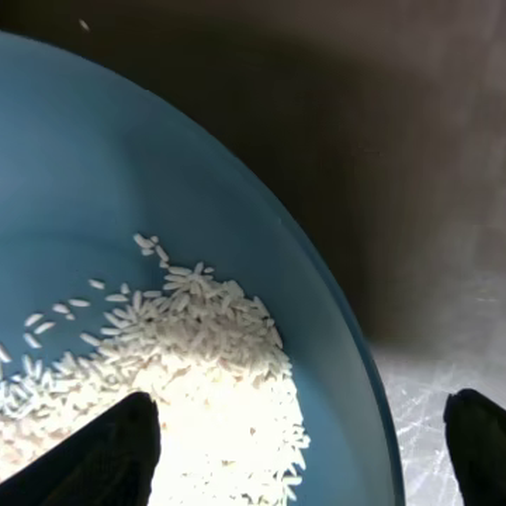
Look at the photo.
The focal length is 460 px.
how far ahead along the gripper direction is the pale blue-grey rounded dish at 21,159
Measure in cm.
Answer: 5.0 centimetres
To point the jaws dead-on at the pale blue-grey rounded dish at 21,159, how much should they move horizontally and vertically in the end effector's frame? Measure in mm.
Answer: left: 74 millimetres, up: 41 millimetres
